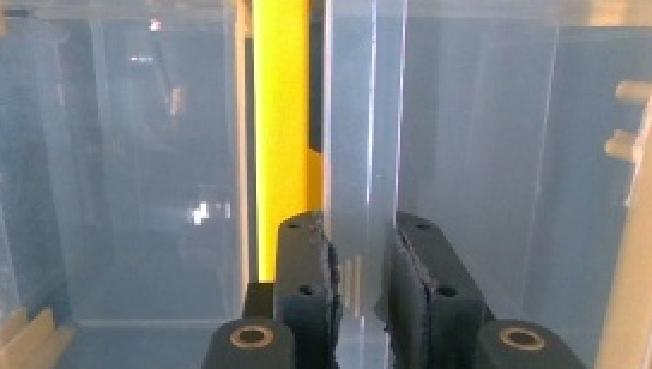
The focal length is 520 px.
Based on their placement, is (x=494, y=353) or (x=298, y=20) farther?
(x=298, y=20)

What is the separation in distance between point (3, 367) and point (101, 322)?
44 millimetres

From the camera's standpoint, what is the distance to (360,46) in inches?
3.12

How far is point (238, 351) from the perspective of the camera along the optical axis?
0.221 ft

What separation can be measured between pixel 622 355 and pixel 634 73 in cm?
7.1

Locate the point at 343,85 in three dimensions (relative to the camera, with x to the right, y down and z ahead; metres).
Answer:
(0.003, -0.015, 0.081)

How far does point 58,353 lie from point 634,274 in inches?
7.29

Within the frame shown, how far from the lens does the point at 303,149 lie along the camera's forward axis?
11.8 centimetres

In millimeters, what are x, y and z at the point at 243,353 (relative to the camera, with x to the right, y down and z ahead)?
(-11, 22, 67)

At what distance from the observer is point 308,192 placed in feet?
0.374

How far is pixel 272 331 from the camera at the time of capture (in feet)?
0.235

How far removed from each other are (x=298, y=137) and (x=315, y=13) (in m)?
0.027

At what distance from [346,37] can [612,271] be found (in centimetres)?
10.3

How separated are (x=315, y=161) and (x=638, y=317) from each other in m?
0.096

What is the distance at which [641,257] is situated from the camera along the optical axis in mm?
135

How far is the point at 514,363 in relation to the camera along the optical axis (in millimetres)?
66

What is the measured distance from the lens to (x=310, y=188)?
107 millimetres

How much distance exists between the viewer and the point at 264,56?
0.369 feet

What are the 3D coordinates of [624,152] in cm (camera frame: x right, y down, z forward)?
(7.6, -0.8, 13.5)

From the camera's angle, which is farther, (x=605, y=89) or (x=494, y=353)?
(x=605, y=89)
